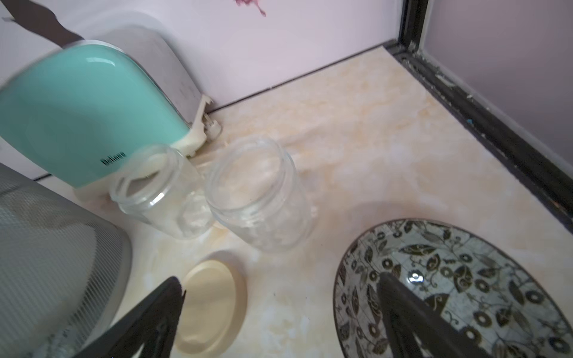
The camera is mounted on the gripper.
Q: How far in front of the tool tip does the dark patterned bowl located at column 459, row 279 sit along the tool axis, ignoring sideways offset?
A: Around 4.5 centimetres
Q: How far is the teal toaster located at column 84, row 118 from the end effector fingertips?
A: Around 37.1 centimetres
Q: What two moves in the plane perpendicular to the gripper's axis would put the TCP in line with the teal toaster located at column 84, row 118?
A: Left: 28.9 centimetres, up: 2.2 centimetres
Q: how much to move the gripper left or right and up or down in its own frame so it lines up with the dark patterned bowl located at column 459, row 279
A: Right: 14.1 centimetres, down: 5.3 centimetres
